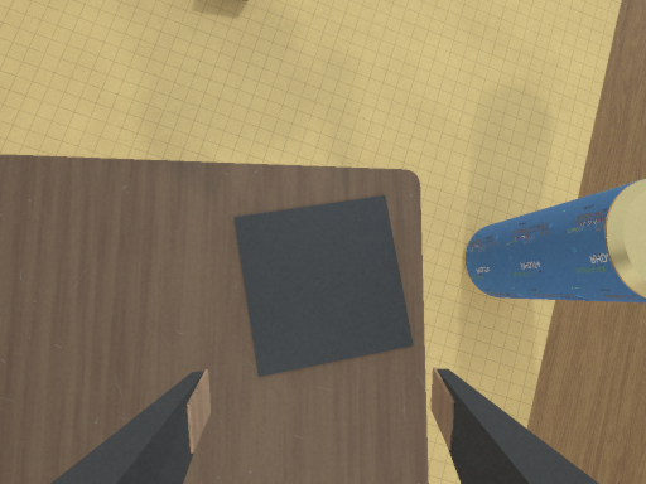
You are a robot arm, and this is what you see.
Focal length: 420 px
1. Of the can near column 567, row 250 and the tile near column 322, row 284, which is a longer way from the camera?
the tile
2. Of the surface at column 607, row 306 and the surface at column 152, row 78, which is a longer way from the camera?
the surface at column 607, row 306
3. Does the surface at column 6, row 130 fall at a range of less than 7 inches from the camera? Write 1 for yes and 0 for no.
0
